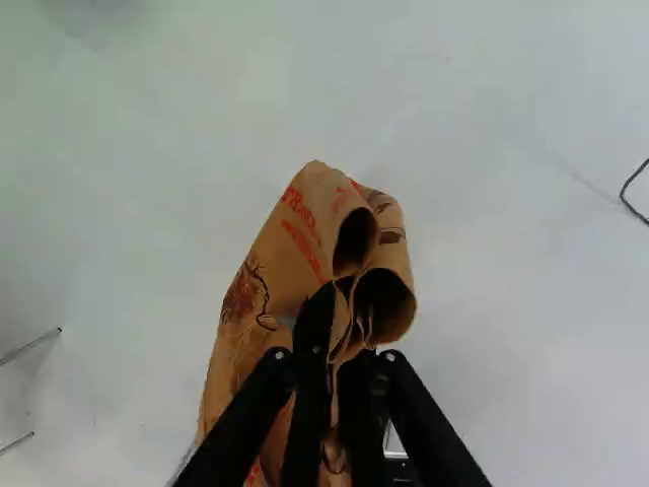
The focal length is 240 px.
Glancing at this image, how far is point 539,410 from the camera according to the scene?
88.6cm

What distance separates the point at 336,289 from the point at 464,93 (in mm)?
844

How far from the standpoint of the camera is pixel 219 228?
0.788 m

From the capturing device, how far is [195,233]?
2.594 ft

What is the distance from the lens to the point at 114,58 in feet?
2.298

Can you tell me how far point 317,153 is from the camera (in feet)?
2.463

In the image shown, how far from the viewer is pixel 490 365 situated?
0.861 meters

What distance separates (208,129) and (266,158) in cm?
19.3

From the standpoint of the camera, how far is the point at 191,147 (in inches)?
29.37

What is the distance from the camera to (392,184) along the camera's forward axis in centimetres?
76.8

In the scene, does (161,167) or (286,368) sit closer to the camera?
(286,368)

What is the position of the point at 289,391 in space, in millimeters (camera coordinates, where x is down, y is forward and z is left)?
(73, 126, 24)

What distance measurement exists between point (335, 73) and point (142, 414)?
1.375 m

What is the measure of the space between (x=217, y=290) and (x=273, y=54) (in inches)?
29.62

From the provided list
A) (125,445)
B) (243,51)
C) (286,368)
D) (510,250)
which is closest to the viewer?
(286,368)

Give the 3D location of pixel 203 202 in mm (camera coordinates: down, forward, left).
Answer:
(-159, 774, 420)

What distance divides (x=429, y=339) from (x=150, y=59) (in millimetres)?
1251

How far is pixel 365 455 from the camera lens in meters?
0.083

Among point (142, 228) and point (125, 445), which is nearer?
point (142, 228)

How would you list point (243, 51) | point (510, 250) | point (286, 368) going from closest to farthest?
point (286, 368), point (243, 51), point (510, 250)

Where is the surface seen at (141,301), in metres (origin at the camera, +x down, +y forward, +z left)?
(0.172, 0.828, 0.666)

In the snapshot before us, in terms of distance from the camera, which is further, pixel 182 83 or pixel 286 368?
pixel 182 83

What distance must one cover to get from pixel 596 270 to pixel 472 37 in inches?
33.93
